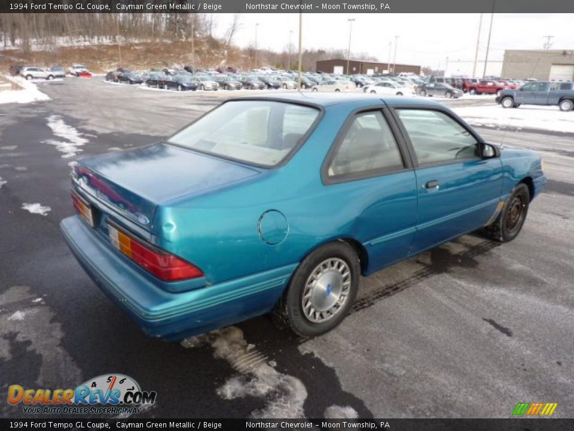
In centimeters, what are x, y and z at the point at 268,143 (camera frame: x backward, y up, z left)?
(-287, 50, 13)

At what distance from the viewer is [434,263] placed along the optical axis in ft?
13.3

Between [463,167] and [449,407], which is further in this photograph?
[463,167]

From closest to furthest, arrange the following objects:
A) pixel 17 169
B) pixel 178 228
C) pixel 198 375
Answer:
pixel 178 228, pixel 198 375, pixel 17 169

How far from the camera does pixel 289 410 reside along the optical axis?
87.1 inches

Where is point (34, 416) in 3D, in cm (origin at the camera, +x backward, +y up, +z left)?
(-214, -103, 130)

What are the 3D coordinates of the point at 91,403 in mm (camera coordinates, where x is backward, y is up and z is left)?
(-2250, -1012, 1054)

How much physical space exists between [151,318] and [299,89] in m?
31.4

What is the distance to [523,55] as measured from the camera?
75.9m

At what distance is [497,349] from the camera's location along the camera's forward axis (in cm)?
276

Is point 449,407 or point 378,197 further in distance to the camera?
point 378,197

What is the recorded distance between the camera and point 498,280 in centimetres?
375

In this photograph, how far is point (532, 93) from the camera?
83.5 feet

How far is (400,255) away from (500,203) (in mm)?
1579

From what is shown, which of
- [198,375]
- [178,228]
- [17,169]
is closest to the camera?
[178,228]

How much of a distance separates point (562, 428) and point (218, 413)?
1.77m

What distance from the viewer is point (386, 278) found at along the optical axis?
12.3 feet

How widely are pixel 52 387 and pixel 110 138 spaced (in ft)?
31.7

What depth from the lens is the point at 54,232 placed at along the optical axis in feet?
15.0

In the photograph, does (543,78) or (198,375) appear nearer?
(198,375)

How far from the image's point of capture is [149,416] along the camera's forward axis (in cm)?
215

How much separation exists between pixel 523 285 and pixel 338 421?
241 centimetres

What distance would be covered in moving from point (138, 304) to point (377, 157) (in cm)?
186
